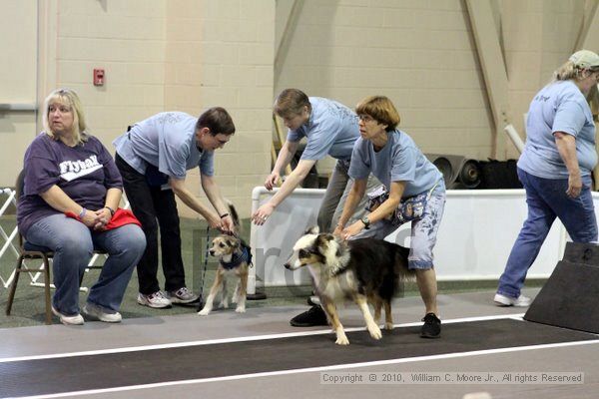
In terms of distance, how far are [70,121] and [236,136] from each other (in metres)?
6.84

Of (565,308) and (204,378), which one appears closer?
(204,378)

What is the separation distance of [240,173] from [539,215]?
6119mm

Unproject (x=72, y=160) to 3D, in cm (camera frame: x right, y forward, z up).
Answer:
(-120, 912, 21)

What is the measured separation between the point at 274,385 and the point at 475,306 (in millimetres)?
3356

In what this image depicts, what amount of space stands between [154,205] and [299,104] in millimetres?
1216

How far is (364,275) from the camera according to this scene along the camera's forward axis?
8752mm

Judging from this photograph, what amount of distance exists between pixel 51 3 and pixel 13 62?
65cm

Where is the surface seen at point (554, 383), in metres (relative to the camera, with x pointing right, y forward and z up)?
(1.13, 7.64, -0.81)

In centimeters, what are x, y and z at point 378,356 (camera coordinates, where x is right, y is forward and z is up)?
(38, 834, -76)

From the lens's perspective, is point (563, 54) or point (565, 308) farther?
point (563, 54)

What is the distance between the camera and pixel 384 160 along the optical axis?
354 inches

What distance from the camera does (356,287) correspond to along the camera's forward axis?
8642mm

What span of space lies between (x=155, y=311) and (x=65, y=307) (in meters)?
0.97

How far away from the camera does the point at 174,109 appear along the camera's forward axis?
15.7m

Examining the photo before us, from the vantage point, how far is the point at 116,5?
50.0ft

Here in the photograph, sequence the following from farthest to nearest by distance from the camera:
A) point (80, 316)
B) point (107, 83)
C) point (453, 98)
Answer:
point (453, 98) > point (107, 83) > point (80, 316)

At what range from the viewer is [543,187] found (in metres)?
10.00

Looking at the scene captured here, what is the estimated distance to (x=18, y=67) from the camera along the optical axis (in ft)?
49.5

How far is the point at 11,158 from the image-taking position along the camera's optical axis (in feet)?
49.8

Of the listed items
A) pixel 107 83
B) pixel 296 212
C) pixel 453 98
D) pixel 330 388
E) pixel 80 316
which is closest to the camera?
pixel 330 388

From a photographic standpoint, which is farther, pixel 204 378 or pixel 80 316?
pixel 80 316

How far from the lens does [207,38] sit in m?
15.3
